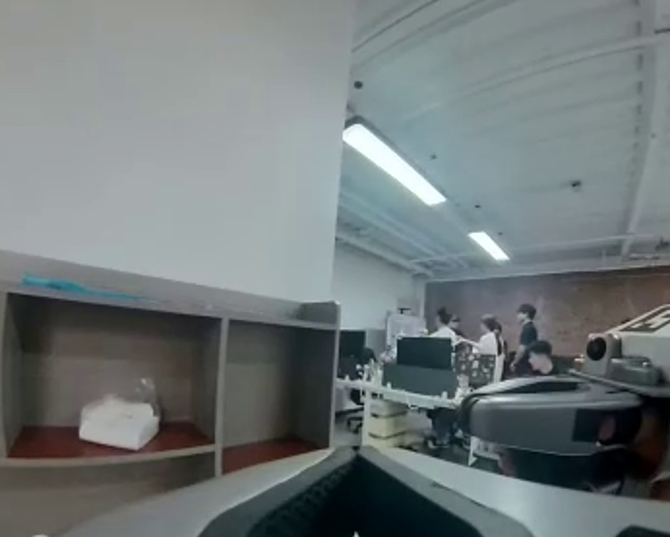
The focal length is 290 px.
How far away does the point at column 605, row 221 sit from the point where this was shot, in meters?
Maybe 2.979 meters.
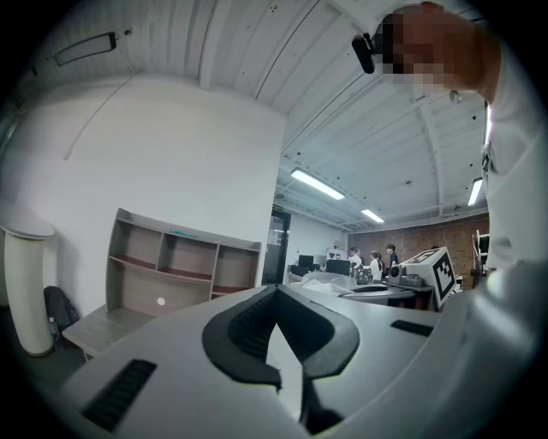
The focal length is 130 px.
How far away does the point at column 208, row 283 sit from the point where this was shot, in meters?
Maybe 0.710 meters.
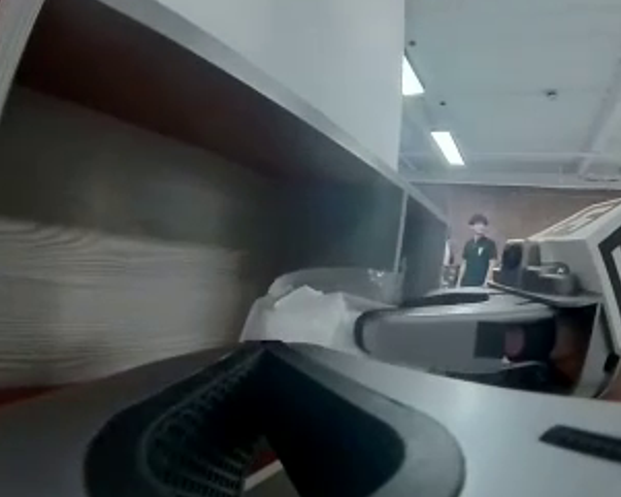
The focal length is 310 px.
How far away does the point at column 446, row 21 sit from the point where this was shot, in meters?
Maybe 1.867 meters.
